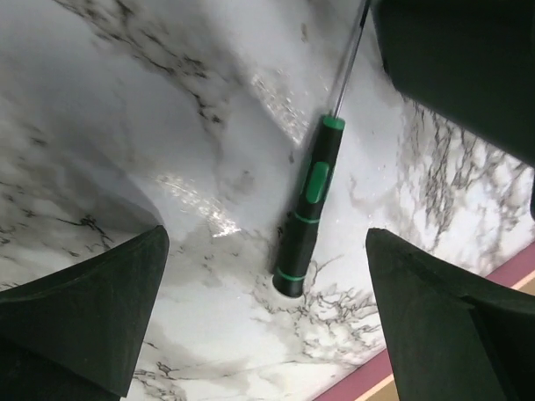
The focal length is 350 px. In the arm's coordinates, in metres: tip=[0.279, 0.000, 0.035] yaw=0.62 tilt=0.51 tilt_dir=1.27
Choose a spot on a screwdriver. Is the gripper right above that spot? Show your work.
Screwdriver: at (297, 244)
Spot straight below the gripper: (250, 208)
Error right in the picture ≈ 0.021 m
Error up in the picture ≈ -0.025 m
Picture right, in the arm's axes = (cos(yaw), sin(yaw)) = (cos(0.62), sin(0.62)) = (0.814, 0.581)
Picture up, in the arm's axes = (-sin(yaw), cos(yaw)) = (-0.581, 0.814)
Move = error right * picture right + error up * picture up = 0.021 * (0.814, 0.581) + (-0.025) * (-0.581, 0.814) = (0.032, -0.008) m
New position = tip + move = (0.279, 0.000) + (0.032, -0.008) = (0.311, -0.008) m
Distance to move = sqrt(0.032^2 + (-0.008)^2) = 0.033 m
Lined up (within 0.02 m)? 0.033 >= 0.02, so no
